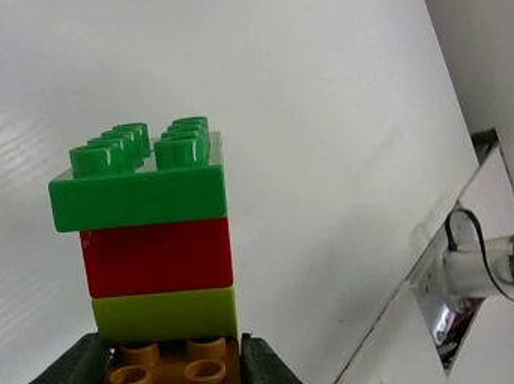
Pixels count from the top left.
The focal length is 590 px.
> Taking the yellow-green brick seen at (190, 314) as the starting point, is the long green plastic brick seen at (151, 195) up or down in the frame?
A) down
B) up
B) up
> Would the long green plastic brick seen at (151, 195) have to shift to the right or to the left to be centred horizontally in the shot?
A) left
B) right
B) right
